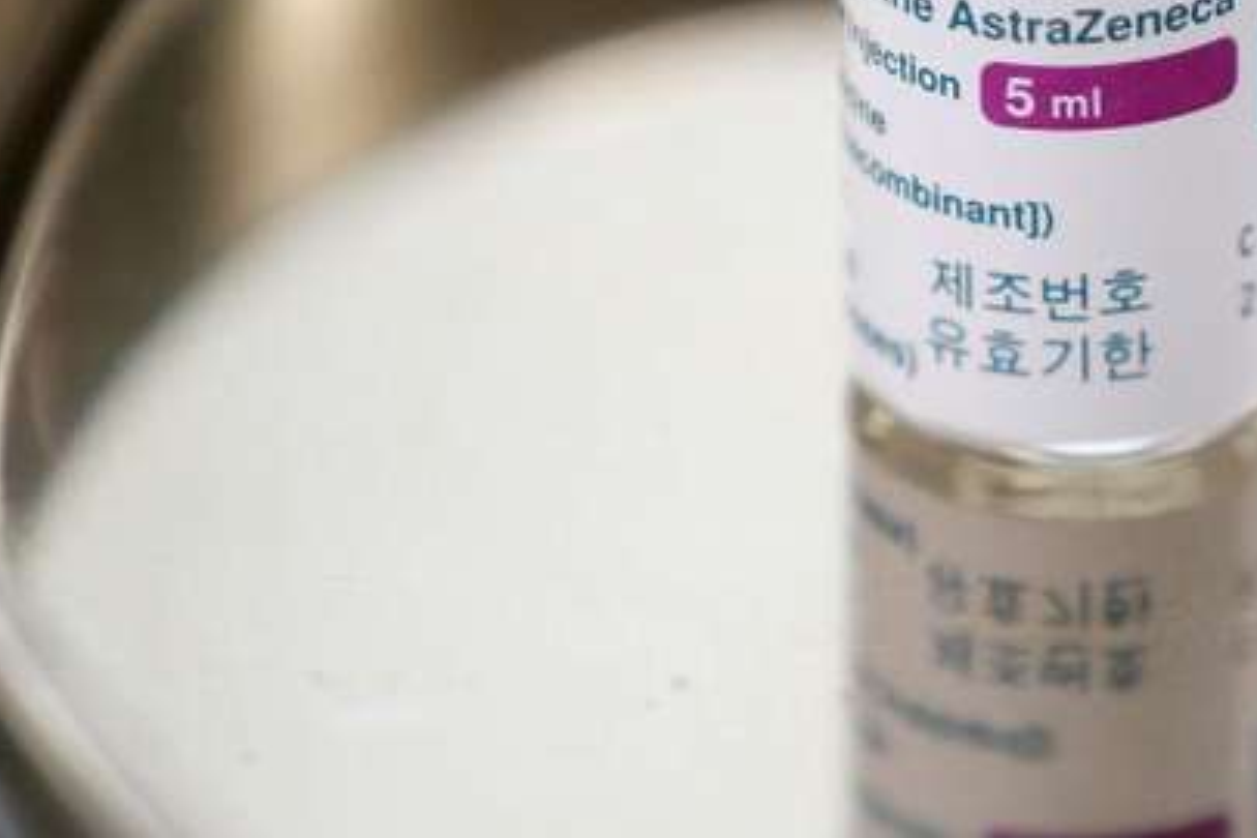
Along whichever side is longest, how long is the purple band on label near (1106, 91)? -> 0.5 inches
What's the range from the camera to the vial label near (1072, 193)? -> 12.6 inches
